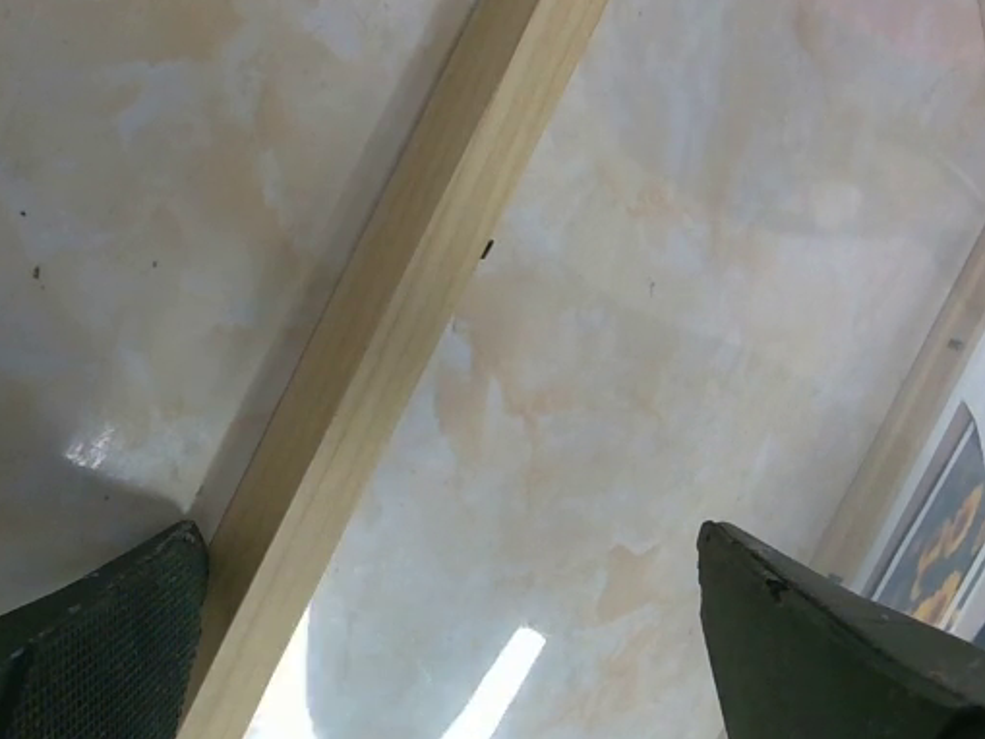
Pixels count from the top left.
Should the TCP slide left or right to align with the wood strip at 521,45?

Right.

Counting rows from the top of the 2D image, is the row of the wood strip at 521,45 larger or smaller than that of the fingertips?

Smaller.

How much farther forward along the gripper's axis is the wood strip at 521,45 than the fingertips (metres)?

~0.068m.

